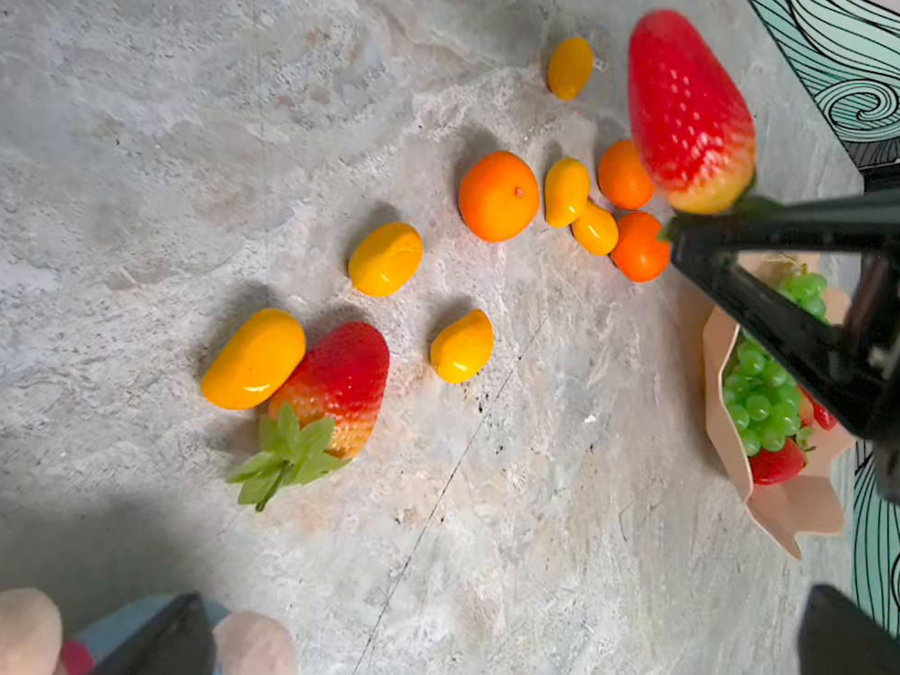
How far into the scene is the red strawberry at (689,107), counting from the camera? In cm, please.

About 17.7 centimeters from the camera.

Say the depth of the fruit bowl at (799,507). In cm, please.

49.0 centimeters.

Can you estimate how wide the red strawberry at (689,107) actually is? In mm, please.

34 millimeters, roughly.

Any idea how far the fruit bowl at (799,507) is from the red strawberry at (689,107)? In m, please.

Estimated: 0.425 meters.

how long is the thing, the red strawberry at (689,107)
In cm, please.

I'd guess 5.9 centimeters.

